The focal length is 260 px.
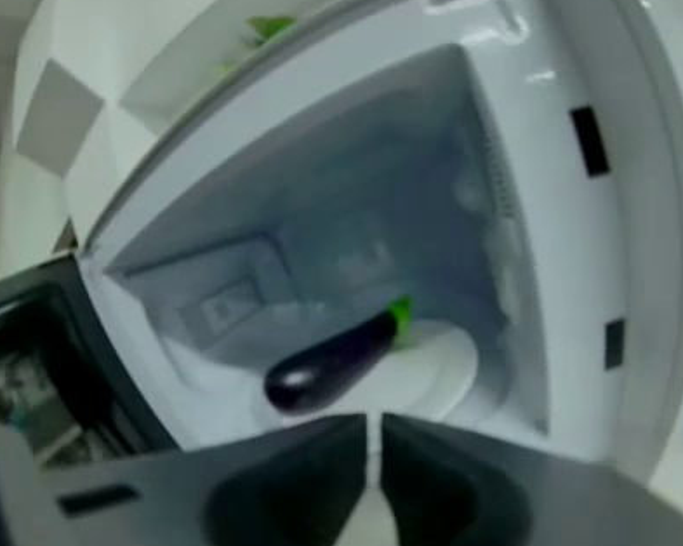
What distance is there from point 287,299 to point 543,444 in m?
0.360

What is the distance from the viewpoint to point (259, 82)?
8.9cm

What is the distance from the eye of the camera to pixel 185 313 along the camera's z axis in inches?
9.92

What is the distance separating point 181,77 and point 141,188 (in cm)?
70.5

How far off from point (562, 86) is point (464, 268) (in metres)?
0.257

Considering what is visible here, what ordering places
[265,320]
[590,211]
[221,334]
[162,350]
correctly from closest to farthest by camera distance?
1. [590,211]
2. [162,350]
3. [221,334]
4. [265,320]

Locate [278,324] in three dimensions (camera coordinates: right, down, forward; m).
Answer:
(-0.089, 0.072, 0.366)

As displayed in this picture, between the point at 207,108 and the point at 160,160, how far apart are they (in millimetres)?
40

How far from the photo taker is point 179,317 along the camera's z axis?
24.5 cm

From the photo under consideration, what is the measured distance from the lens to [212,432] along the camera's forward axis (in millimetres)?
211

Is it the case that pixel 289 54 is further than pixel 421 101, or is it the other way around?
pixel 421 101

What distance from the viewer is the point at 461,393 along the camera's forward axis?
0.149 meters

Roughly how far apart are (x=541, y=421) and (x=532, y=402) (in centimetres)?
1.1

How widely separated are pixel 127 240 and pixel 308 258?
25.5 centimetres

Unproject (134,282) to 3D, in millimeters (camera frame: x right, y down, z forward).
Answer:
(-182, 6, 203)

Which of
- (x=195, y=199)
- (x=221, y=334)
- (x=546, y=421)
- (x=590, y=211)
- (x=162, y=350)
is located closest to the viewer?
(x=590, y=211)

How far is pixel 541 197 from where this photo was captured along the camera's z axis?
0.070 metres

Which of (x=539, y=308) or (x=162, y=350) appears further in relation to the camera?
(x=162, y=350)

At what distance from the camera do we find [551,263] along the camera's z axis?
75 mm

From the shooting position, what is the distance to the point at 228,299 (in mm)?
316

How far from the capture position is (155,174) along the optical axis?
12.1cm

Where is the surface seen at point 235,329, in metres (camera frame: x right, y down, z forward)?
(-0.131, 0.068, 0.311)

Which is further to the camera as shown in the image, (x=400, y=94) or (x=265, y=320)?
(x=265, y=320)
